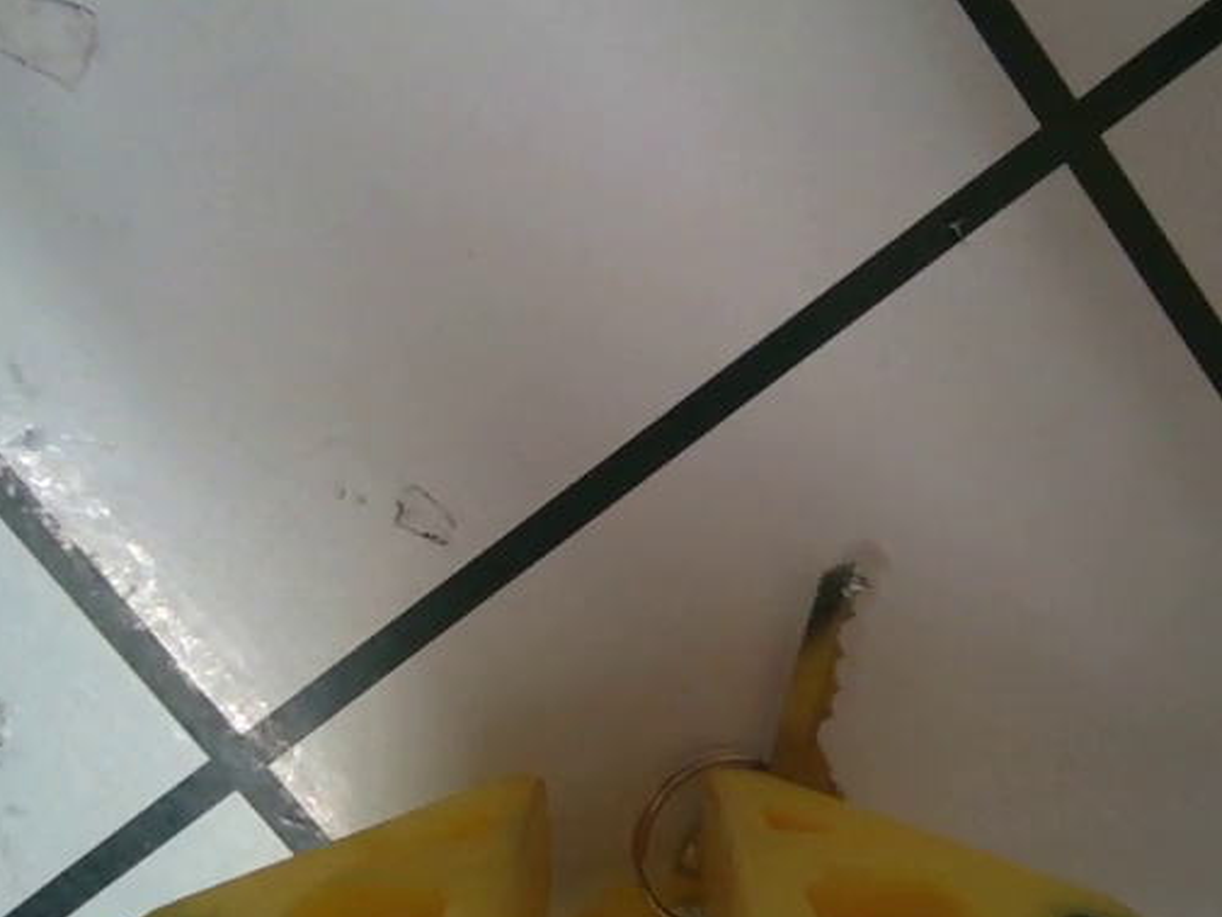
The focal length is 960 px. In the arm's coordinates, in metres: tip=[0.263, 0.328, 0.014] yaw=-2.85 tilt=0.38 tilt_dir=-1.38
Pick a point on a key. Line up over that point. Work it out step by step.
Key: at (818, 692)
Going straight down, the gripper lands at: (622, 810)
Error right in the image ≈ 0.019 m
Error up in the image ≈ 0.012 m
Image right, in the arm's axes = (cos(yaw), sin(yaw)) = (cos(-2.85), sin(-2.85)) = (-0.958, -0.287)
Image up, in the arm's axes = (-sin(yaw), cos(yaw)) = (0.287, -0.958)
Move = error right · image right + error up · image up = 0.019 · (-0.958, -0.287) + 0.012 · (0.287, -0.958) = (-0.015, -0.017) m
Goal = tip + move = (0.263, 0.328) + (-0.015, -0.017) = (0.248, 0.311) m
Distance to move = √((-0.015)² + (-0.017)²) = 0.023 m
Lined up before moving (within 0.02 m)? 0.023 ≥ 0.02, so no
